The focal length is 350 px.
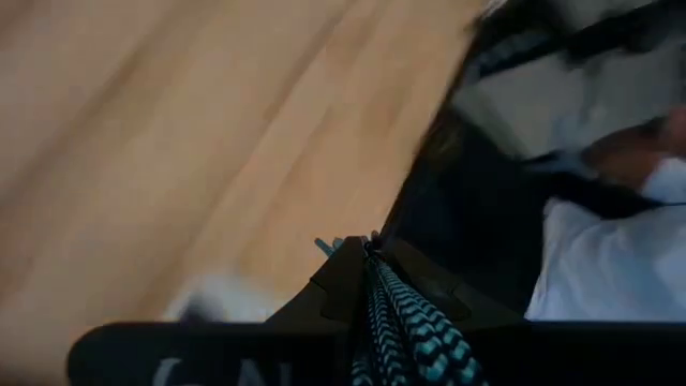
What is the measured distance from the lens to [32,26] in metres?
0.276

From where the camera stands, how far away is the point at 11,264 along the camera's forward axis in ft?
0.864

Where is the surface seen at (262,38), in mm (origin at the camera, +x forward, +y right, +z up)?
(389, -94, 179)

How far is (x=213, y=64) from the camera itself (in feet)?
1.173

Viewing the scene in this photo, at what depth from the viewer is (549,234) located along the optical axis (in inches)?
38.26

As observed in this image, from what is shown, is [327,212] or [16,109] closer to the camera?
[16,109]

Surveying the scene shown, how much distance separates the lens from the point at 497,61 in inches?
32.04

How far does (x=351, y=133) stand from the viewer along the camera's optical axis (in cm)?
45.9

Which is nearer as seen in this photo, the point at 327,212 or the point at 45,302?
the point at 45,302

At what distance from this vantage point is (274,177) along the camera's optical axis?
39.4 centimetres

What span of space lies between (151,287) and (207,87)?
20.3 centimetres

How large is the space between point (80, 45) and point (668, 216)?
111.8 centimetres

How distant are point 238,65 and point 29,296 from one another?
27.6 centimetres

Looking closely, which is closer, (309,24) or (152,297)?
(152,297)

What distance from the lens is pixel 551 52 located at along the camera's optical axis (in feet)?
2.487

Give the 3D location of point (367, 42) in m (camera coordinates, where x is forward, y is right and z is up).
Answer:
(0.480, 0.030, 0.214)

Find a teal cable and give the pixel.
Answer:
[413,328]

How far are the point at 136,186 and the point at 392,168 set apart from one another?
0.319 metres
